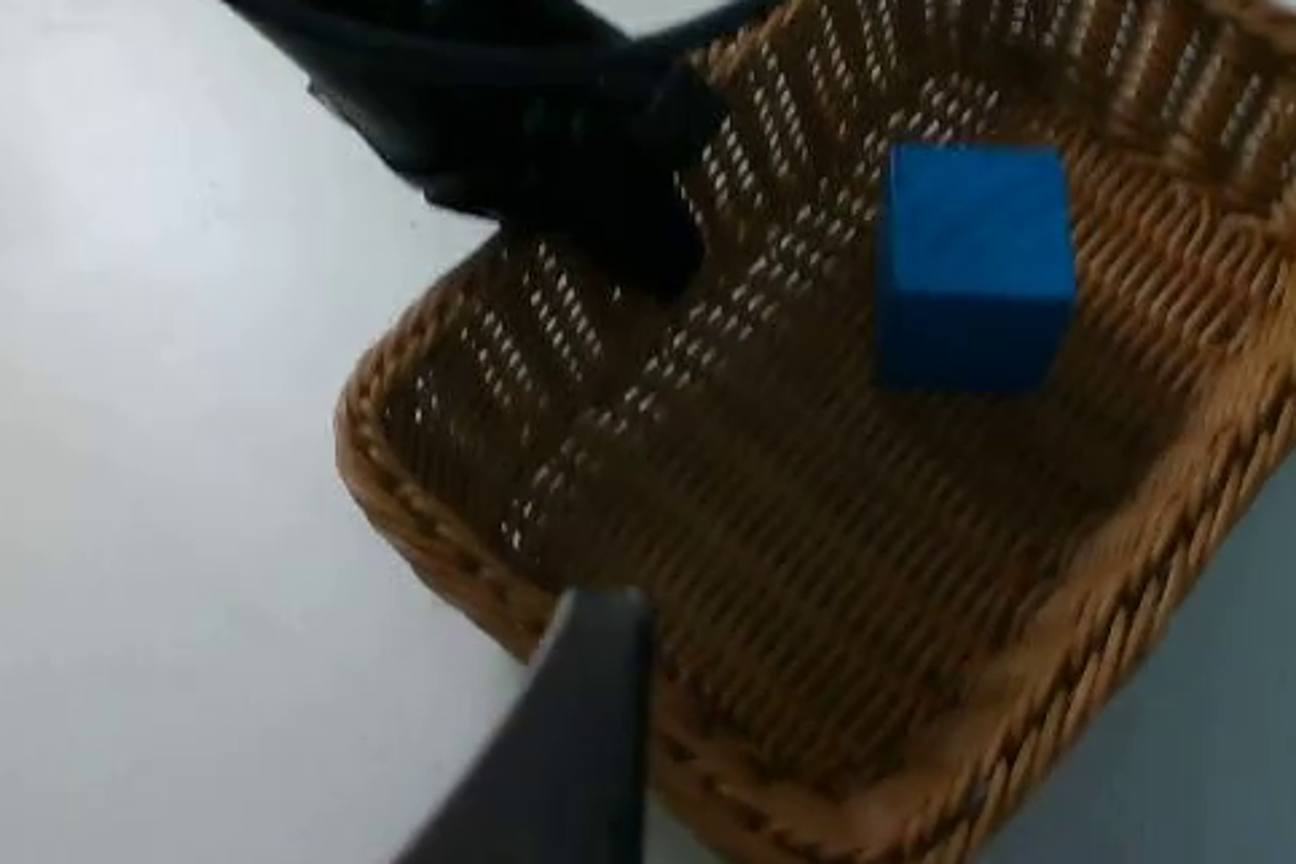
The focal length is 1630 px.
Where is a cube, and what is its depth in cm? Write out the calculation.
Location: (978, 261)
Opposite edges: (976, 146), (976, 393)
Apparent size = 393 - 146 = 247 px
Real size ≈ 7.7 cm
Distance from the camera = focal length · real size / apparent size = 1630 · 7.7 / 247 = 50.8 cm
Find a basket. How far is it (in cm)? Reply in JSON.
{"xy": [422, 503], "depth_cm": 42.8}
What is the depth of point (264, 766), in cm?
45.8
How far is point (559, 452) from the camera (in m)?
0.504
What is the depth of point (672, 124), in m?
0.436
